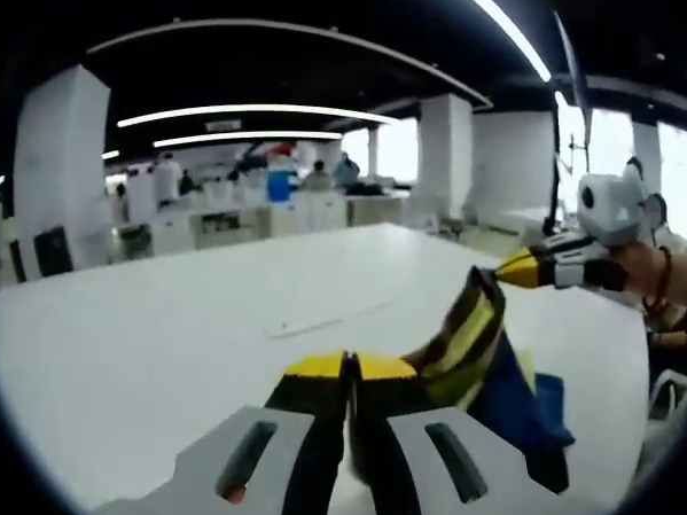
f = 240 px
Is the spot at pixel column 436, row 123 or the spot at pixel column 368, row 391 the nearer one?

the spot at pixel column 368, row 391

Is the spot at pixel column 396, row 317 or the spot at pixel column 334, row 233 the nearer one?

the spot at pixel column 396, row 317

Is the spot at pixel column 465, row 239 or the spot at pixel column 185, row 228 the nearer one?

the spot at pixel column 185, row 228

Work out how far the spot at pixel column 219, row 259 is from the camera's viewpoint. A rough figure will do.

around 71 cm

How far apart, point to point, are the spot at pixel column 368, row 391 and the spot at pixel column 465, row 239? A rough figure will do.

around 390 cm

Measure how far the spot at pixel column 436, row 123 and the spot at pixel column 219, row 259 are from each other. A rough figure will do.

around 444 cm

